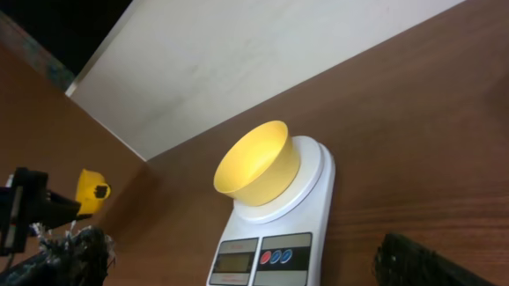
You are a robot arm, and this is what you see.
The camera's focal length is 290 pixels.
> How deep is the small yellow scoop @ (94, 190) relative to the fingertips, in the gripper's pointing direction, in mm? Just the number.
266
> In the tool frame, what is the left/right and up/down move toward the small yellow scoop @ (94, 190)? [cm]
21.8 left / 16.5 down
